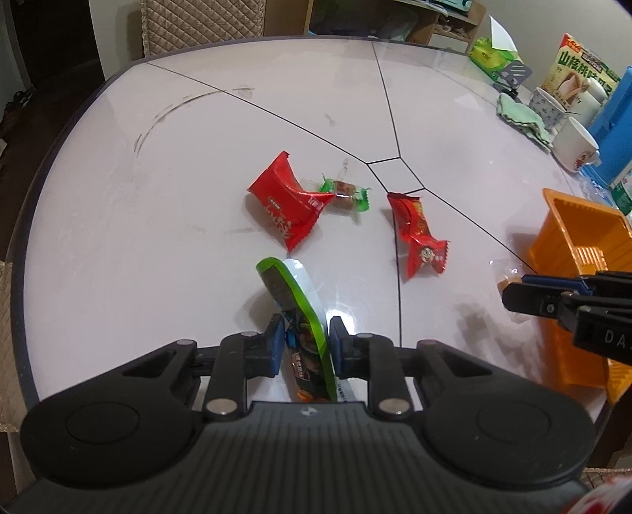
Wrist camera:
What depth would a depth sensor at the camera report for point [129, 369]? Answer: ~72 millimetres
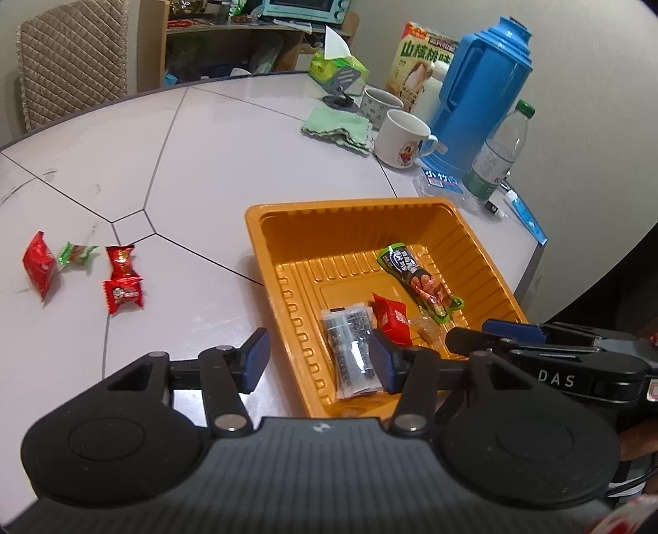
What depth would a depth sensor at the camera report for point [519, 216]? Answer: ~567 millimetres
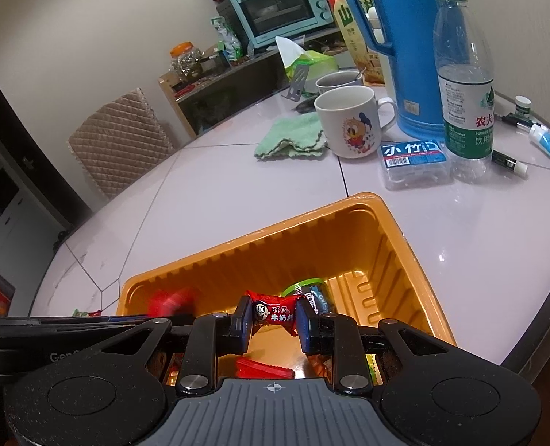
What depth would a depth sensor at the camera report for point [137, 81]? Answer: ~1121 millimetres
